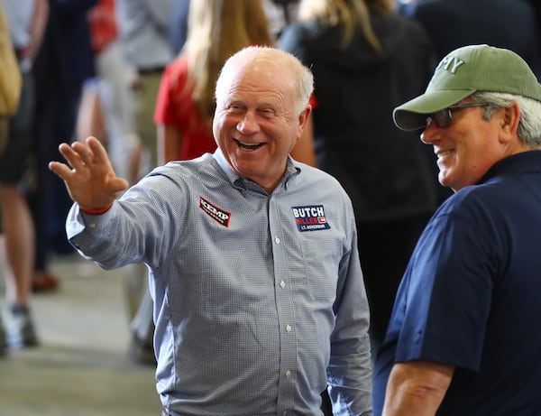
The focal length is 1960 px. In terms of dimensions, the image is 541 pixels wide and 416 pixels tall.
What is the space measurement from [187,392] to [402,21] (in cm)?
360

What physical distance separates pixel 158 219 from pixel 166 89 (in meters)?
3.16

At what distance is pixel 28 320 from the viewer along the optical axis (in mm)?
9727

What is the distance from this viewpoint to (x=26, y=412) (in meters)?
7.88

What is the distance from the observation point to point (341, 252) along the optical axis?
462 cm

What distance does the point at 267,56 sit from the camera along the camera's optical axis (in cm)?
443

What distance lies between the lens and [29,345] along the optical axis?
9.69m

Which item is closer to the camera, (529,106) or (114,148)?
(529,106)

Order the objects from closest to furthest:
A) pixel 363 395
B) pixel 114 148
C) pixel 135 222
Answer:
pixel 135 222
pixel 363 395
pixel 114 148

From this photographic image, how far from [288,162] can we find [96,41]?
9727mm

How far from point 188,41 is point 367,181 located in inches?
33.4

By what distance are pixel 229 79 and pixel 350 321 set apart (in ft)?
2.36

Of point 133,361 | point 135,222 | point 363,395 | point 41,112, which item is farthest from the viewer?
point 41,112

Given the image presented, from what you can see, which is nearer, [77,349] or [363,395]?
[363,395]

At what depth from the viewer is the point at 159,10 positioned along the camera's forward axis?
31.9 feet

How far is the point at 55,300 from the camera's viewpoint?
11.8m

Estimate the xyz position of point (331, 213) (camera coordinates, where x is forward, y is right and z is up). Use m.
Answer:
(4.61, 0.14, -0.01)

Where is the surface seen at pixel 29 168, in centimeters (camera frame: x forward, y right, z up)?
(1077, -133, 22)

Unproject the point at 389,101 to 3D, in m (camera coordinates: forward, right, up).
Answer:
(7.32, 0.45, 0.40)

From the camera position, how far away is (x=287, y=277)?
4359mm

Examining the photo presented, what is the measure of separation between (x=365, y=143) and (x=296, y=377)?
10.0 ft

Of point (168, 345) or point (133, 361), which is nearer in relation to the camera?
point (168, 345)

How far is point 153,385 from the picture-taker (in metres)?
8.65
